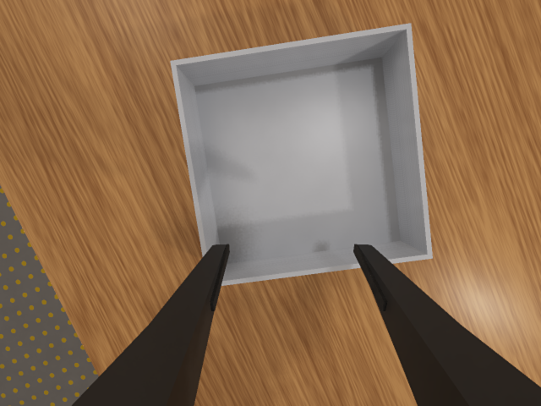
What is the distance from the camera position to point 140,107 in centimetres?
19.8

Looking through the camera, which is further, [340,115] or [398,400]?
[398,400]

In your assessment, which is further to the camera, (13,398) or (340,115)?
(13,398)

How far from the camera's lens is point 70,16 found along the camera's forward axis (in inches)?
7.62

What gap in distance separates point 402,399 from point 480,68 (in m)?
0.248

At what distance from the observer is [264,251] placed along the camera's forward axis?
20.3cm

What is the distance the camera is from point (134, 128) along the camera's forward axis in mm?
200

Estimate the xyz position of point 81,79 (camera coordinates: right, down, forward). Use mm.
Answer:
(-134, -88, 197)

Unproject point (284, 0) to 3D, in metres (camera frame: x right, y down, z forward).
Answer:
(0.010, -0.138, 0.190)

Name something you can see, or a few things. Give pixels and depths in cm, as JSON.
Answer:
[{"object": "tray", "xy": [306, 153], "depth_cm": 19.6}]

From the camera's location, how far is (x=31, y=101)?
199 millimetres

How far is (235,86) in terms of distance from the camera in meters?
0.193

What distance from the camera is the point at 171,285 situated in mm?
210

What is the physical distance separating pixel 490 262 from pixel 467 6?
179 millimetres

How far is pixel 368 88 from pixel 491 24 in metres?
0.093

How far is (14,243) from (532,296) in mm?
1218

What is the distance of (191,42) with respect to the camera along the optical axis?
0.194 m
